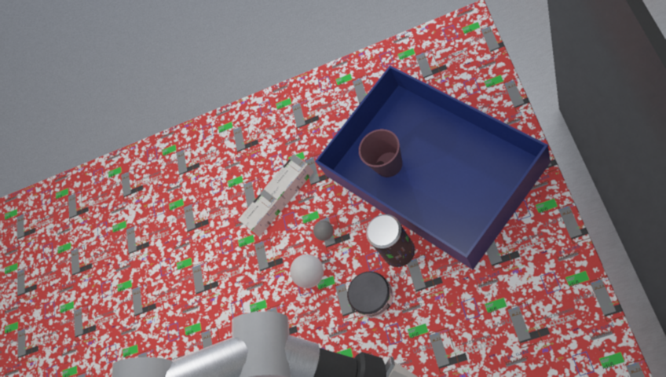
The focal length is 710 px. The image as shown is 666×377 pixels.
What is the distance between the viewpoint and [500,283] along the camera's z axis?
51.62 inches

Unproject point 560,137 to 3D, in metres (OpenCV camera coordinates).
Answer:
(0.654, -0.148, 2.048)

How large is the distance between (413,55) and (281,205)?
0.444m

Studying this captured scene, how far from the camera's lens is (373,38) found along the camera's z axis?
241.3cm

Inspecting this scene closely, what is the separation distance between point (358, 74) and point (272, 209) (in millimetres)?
370

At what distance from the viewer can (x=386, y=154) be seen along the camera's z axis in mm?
1493

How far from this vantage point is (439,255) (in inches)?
54.00

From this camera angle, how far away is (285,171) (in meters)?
1.518

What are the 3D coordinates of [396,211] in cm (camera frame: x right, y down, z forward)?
(12.0, 4.4, 135.6)

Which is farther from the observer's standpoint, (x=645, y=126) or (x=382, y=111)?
(x=382, y=111)

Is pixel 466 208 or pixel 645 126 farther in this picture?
pixel 466 208

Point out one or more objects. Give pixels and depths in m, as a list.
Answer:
- cup (382,151): 1.489 m
- ball (323,230): 1.432 m
- can (370,294): 1.348 m
- box (276,195): 1.501 m

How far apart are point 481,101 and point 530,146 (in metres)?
0.170

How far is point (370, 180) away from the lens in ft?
4.872

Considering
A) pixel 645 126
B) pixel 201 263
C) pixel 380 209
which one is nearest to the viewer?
pixel 645 126

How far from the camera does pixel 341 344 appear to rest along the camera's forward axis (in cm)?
136.4

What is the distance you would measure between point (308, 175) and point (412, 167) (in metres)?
0.228

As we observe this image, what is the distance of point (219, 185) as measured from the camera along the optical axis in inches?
63.40
